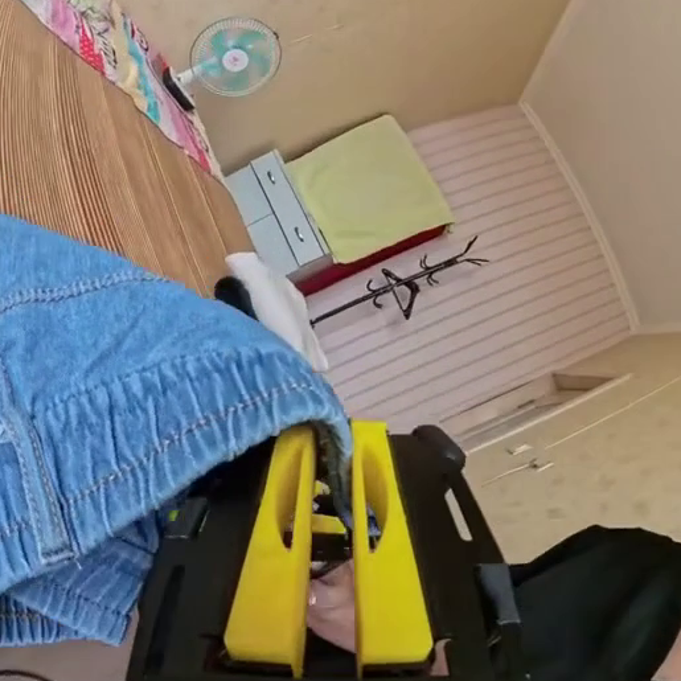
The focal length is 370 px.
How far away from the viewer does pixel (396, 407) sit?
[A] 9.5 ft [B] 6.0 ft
A
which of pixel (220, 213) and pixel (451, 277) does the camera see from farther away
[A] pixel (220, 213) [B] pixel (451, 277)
B
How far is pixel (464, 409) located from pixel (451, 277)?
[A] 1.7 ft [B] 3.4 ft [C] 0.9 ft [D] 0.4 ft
B
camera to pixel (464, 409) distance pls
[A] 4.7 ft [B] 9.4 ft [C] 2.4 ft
B
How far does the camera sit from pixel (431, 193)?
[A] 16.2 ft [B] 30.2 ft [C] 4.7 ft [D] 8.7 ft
D
